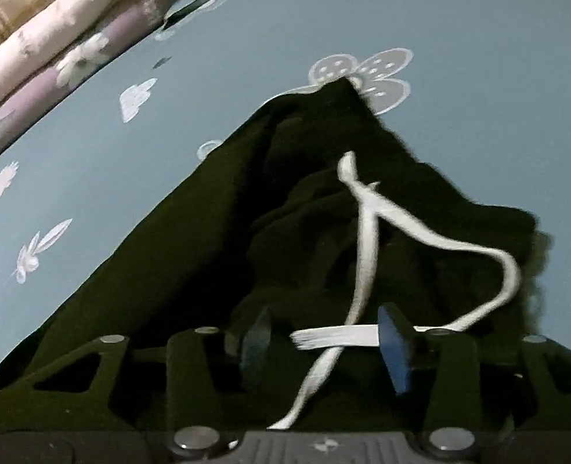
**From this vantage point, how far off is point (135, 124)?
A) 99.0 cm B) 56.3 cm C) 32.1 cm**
B)

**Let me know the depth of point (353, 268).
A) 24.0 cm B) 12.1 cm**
A)

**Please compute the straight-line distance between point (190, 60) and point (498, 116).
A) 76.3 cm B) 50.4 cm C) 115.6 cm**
B)

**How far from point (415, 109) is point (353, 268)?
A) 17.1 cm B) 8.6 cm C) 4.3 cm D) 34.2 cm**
A)

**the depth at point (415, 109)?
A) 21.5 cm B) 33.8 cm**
B)

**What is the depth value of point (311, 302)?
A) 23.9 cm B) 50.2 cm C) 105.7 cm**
A)

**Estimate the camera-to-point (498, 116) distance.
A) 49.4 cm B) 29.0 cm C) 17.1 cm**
B)

